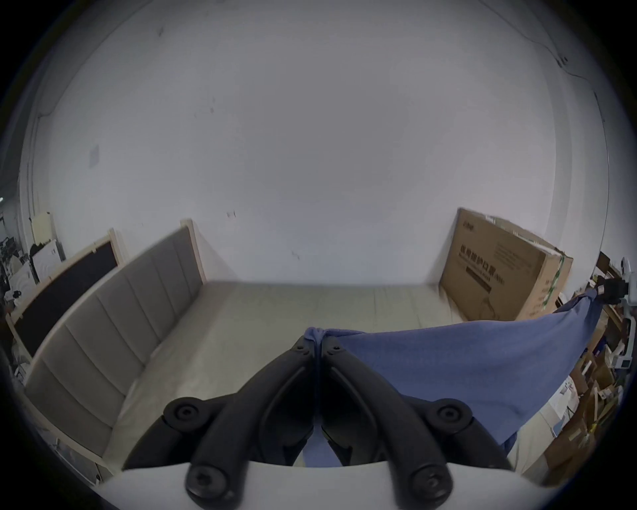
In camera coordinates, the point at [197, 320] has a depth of 734 millimetres.
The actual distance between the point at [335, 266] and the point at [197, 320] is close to 768 millimetres.
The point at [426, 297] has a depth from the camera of 956 millimetres.
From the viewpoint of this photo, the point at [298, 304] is 901 millimetres away.
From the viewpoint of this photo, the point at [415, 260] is 1030 millimetres away.
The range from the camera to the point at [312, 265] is 1033 millimetres.
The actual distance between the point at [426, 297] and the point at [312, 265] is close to 685 millimetres.
